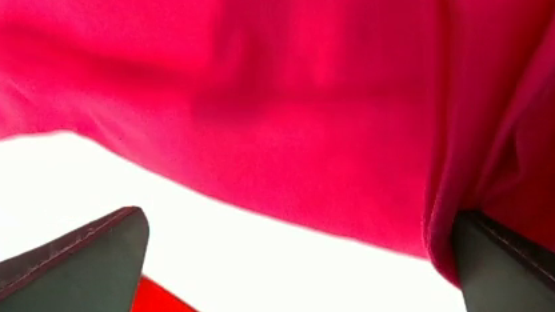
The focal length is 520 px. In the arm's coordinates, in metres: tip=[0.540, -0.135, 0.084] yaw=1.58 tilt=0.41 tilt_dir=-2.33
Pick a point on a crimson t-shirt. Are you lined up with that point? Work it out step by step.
Crimson t-shirt: pixel (298, 32)
Where the gripper would land: (333, 156)
Offset right in the picture: about -0.015 m
Offset up in the picture: about 0.038 m
Picture right, in the arm's axes = (cos(yaw), sin(yaw)) = (cos(1.58), sin(1.58)) = (-0.009, 1.000)
Picture up, in the arm's axes = (-sin(yaw), cos(yaw)) = (-1.000, -0.009)
Move = offset right * picture right + offset up * picture up = -0.015 * (-0.009, 1.000) + 0.038 * (-1.000, -0.009) = (-0.038, -0.015) m
Goal = tip + move = (0.540, -0.135) + (-0.038, -0.015) = (0.502, -0.150) m
Distance to move = sqrt((-0.038)^2 + (-0.015)^2) = 0.041 m
Lined up (within 0.02 m)? 0.041 >= 0.02, so no
